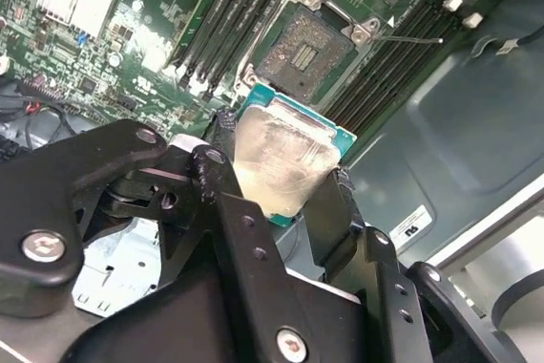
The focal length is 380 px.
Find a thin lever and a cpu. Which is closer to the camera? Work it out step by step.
Thin lever: pixel (408, 40), depth: about 27.8 cm
Cpu: pixel (282, 160), depth: about 14.6 cm
Comparison: 14.6 < 27.8
Closer: cpu
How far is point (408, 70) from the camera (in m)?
0.29
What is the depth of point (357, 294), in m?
0.10
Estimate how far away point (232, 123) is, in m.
0.14
